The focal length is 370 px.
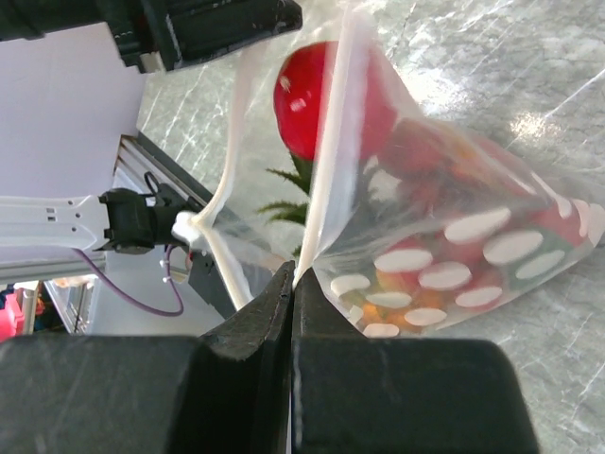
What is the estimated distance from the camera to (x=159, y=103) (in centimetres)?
68.2

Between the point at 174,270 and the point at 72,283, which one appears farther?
the point at 72,283

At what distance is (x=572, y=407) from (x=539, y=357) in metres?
0.040

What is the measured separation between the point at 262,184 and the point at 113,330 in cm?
57.3

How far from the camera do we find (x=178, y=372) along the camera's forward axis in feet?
0.105

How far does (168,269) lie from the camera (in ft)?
2.135

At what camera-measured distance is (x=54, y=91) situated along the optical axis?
2.129 ft

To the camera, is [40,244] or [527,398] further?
[40,244]

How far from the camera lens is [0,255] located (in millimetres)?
705

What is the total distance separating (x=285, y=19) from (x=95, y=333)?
0.928 metres

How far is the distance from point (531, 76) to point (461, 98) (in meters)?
0.056

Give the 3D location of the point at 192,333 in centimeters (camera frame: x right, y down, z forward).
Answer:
(-19.7, 18.2, 62.1)

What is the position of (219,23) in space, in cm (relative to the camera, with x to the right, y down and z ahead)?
(-4.9, -11.0, 20.1)

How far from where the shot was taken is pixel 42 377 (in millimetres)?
32

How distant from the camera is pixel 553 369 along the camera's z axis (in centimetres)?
29.3

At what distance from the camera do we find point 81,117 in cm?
70.1

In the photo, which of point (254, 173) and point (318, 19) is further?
point (254, 173)
